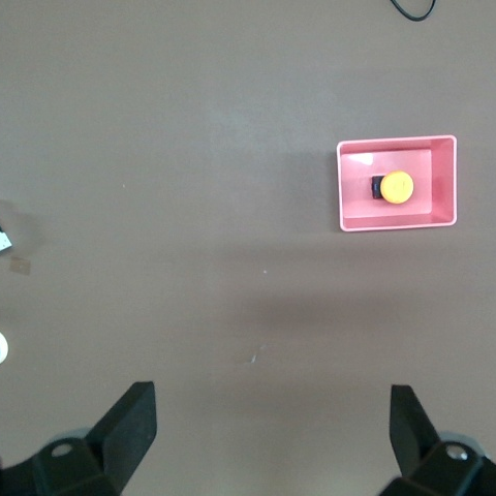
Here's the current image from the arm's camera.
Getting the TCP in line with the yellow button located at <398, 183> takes 5.0 in to the right and 4.0 in up.
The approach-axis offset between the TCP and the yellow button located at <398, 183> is 12.7 in.
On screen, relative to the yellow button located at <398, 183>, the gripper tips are lower.
